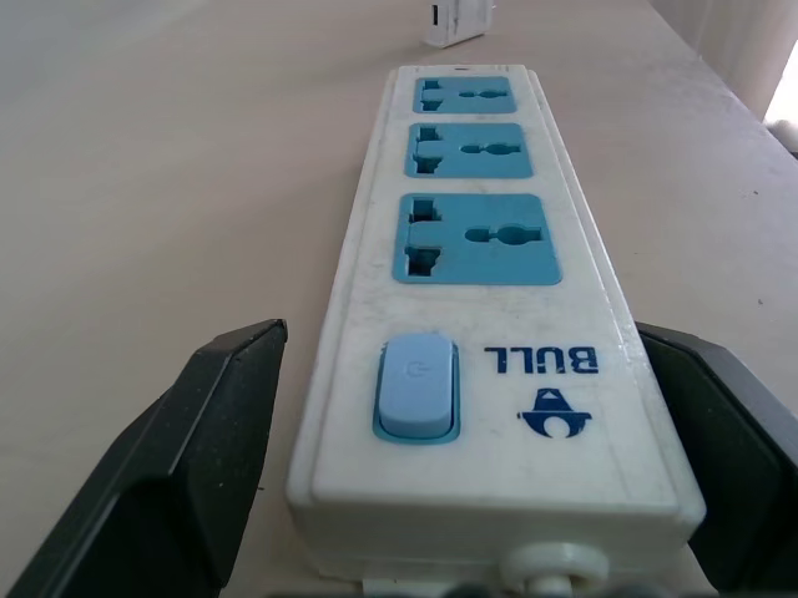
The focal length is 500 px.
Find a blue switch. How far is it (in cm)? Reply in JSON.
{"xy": [415, 384], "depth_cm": 7.4}
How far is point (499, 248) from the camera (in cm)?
10.1
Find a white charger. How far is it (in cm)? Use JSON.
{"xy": [455, 19], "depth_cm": 29.0}
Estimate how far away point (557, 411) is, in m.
0.07
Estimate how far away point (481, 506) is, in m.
0.07
